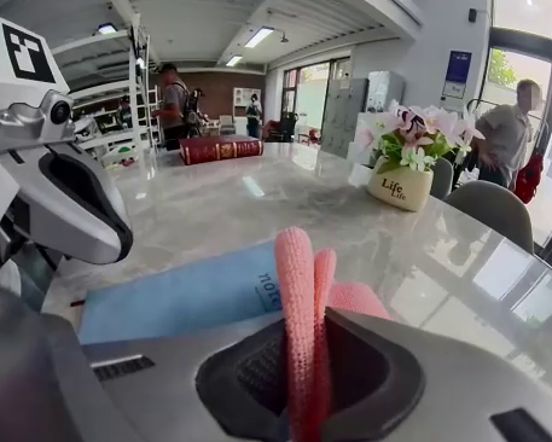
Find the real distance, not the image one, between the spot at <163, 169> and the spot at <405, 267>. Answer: 54.1 centimetres
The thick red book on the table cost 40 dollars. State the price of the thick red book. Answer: 40 dollars
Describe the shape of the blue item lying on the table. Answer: It is a flat rectangle.
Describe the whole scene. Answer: A gripper holds a pink, knitted-looking item over a glossy marble-patterned table with a blue notebook, a thick red book and a pot of pink and white flowers on it. Behind the table is a bright indoor room with shelving, lockers, chairs and several people. Large windows or glass doors let in daylight on the right.
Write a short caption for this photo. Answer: Gripper holding a pink knitted item over a table
